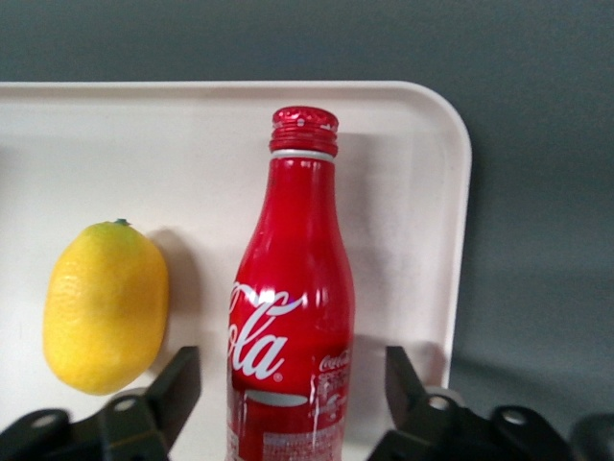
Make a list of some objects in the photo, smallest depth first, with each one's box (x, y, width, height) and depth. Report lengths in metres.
1. red Coca-Cola bottle: [226, 107, 128, 354], 0.139 m
2. yellow lemon: [43, 219, 126, 176], 0.162 m
3. white tray: [0, 82, 471, 379], 0.212 m

